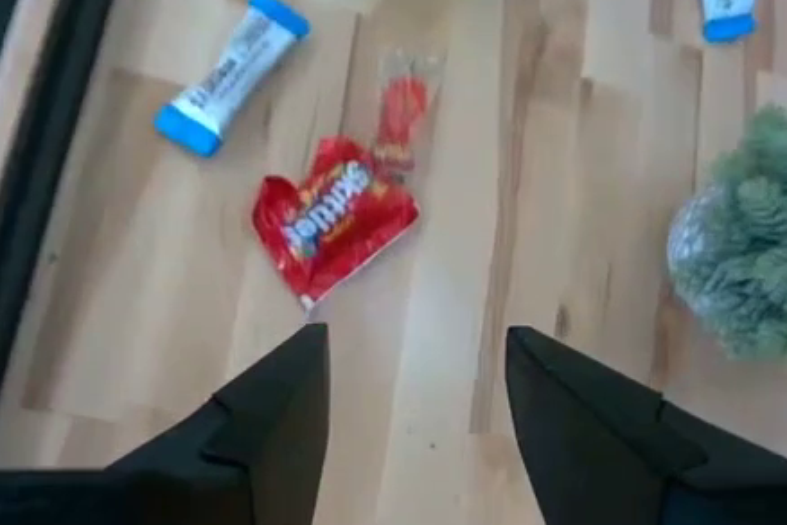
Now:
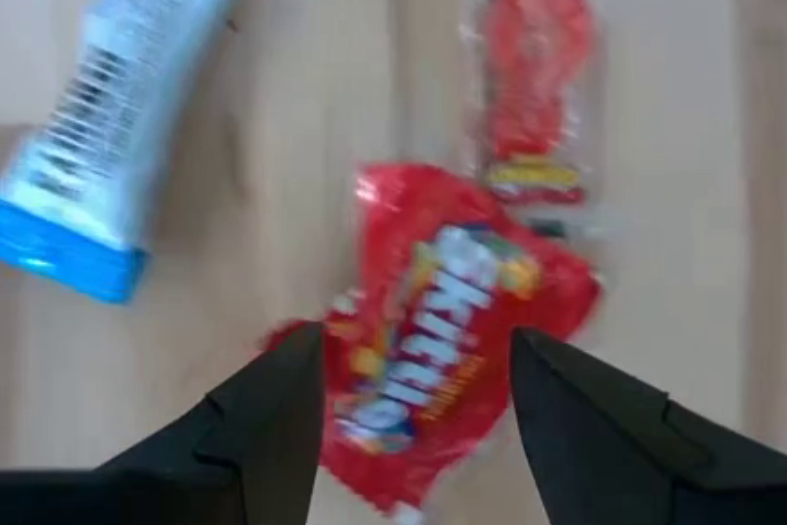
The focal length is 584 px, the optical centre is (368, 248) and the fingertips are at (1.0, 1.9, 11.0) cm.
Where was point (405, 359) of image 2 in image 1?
[321, 203]
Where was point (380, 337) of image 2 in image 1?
[313, 190]
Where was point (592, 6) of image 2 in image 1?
[430, 96]
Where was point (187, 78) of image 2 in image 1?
[258, 78]
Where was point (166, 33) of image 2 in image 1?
[254, 59]
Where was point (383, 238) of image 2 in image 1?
[322, 160]
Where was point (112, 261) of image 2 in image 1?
[209, 138]
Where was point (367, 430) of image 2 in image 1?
[297, 236]
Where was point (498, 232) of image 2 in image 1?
[373, 170]
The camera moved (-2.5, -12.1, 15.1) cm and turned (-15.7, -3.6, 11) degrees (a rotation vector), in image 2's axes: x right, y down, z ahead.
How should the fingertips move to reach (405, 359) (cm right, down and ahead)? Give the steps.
Match in image 1: (321, 203)
Lens distortion: small
Corrected for the turn = (321, 203) rotated by (15.7, 3.6, -11) degrees = (332, 43)
Parallax in y = 43 - 359 = -316 px
Pixels from centre = 43 - 248 = -205 px
Depth = (focal length × move down - pixels from centre × move ahead) / parallax = (584 × (-12.1) - (-205) × 15.1) / (-316) = (-7066.4 - (-3095.5)) / (-316) = -3970.9 / (-316) = 12.6 cm
Right of the camera = (x - centre x) × depth / focal length = (405 - 368) × 12.6 / 584 = 0.8 cm
Down from the camera = (y - centre y) × depth / focal length = (359 - 248) × 12.6 / 584 = 2.4 cm
From the fingertips = (right, down, depth) - fingertips = (0.8, 2.4, 12.6) - (1.0, 1.9, 11.0) = (-0.2, 0.5, 1.6) cm
Between the fingers? maybe
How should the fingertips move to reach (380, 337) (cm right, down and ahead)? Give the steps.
Match in image 1: (313, 190)
Lens distortion: small
Corrected for the turn = (313, 190) rotated by (15.7, 3.6, -11) degrees = (321, 30)
Parallax in y = 30 - 337 = -307 px
Pixels from centre = 30 - 248 = -218 px
Depth = (focal length × move down - pixels from centre × move ahead) / parallax = (584 × (-12.1) - (-218) × 15.1) / (-307) = (-7066.4 - (-3291.8)) / (-307) = -3774.6 / (-307) = 12.3 cm
Right of the camera = (x - centre x) × depth / focal length = (380 - 368) × 12.3 / 584 = 0.3 cm
Down from the camera = (y - centre y) × depth / focal length = (337 - 248) × 12.3 / 584 = 1.9 cm
From the fingertips = (right, down, depth) - fingertips = (0.3, 1.9, 12.3) - (1.0, 1.9, 11.0) = (-0.7, 0.0, 1.3) cm
Between the fingers? maybe
